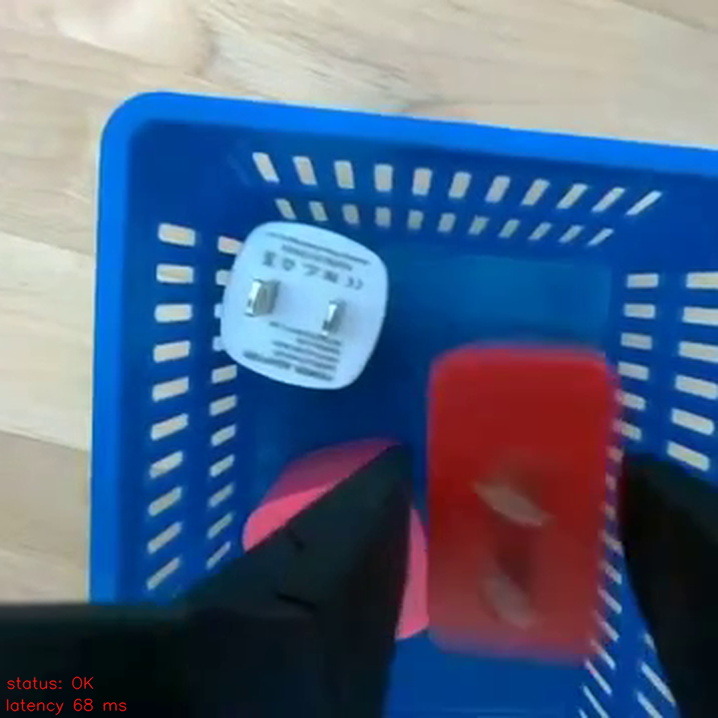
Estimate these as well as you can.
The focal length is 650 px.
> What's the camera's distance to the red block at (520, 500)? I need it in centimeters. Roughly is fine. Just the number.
10
